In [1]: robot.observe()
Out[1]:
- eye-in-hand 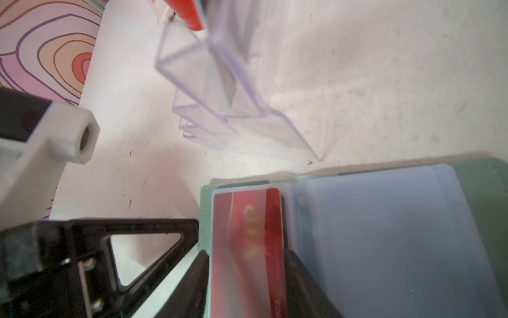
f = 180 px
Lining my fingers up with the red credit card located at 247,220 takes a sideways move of 0.4 cm to the right.
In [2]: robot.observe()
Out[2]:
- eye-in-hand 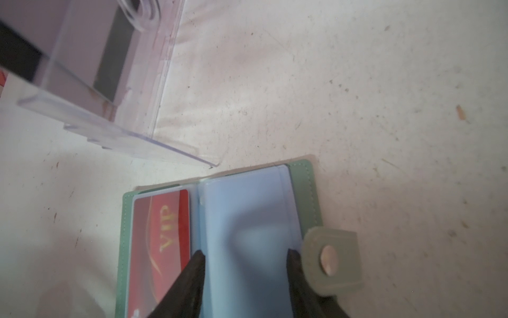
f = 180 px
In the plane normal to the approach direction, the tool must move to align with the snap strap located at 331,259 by 3.6 cm to the right and 2.3 cm up.
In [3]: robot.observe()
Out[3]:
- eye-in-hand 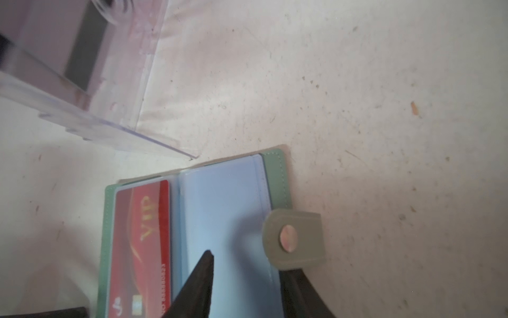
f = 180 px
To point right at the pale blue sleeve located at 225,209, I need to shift 1.1 cm to the left and 0.3 cm up.
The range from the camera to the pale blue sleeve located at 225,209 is 12.3 cm.
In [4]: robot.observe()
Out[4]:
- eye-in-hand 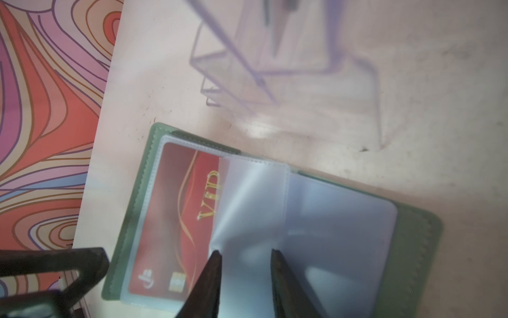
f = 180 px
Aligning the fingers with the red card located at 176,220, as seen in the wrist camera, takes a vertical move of 0.8 cm up.
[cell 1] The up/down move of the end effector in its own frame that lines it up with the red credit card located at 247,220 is 0.2 cm up.
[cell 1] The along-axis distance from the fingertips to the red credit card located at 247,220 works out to 2.5 cm.
